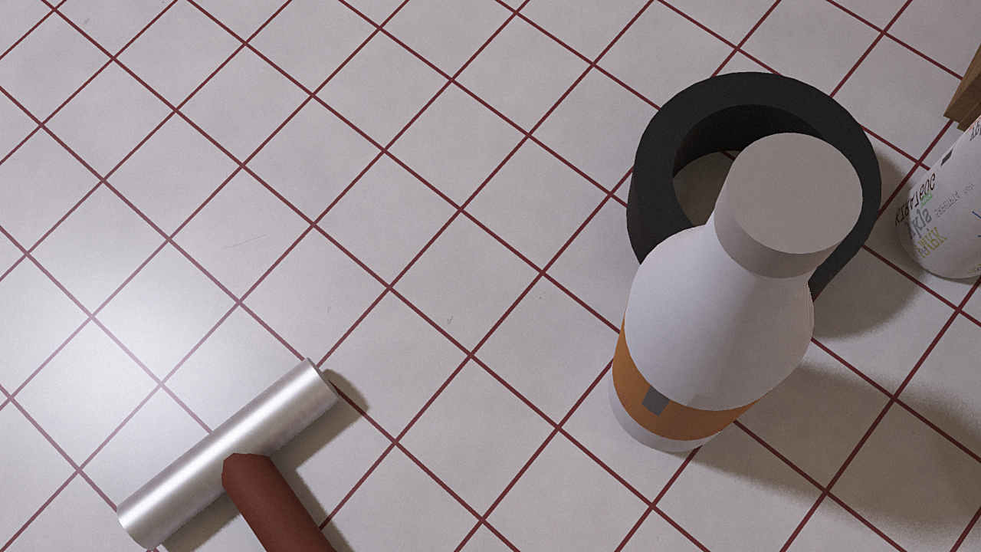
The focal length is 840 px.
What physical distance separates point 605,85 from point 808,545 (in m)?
0.26

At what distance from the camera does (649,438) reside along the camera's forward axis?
1.241 ft

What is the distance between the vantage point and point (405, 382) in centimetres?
42.0

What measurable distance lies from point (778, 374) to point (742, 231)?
0.299 feet

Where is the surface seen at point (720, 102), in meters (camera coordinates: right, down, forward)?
(0.110, -0.083, 0.403)

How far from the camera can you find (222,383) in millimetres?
428

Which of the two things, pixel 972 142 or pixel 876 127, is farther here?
pixel 876 127

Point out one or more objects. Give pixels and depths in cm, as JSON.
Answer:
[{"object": "bottle", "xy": [731, 294], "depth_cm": 22.1}]

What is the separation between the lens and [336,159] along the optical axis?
1.522 ft

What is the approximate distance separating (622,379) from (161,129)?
1.004ft

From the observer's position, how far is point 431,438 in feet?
1.34

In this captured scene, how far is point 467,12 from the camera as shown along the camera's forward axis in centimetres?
48.8

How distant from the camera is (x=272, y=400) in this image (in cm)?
39.5

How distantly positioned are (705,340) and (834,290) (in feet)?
0.66

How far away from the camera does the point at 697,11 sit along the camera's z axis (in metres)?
0.48

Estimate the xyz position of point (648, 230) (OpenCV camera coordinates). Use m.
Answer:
(0.073, -0.021, 0.386)

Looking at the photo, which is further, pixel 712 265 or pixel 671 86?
pixel 671 86

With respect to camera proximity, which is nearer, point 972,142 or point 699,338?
point 699,338
